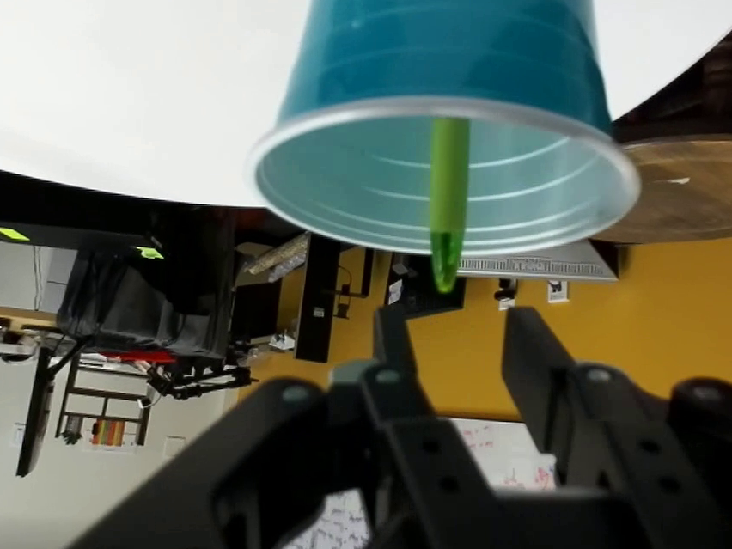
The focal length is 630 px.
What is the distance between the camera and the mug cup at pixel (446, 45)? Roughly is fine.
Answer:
147 mm or so.
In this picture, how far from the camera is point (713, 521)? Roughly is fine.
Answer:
Looks like 81 mm.
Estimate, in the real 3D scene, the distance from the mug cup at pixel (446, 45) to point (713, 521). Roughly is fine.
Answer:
The distance is about 109 mm.
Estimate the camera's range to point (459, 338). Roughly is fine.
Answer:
Roughly 2276 mm from the viewpoint.
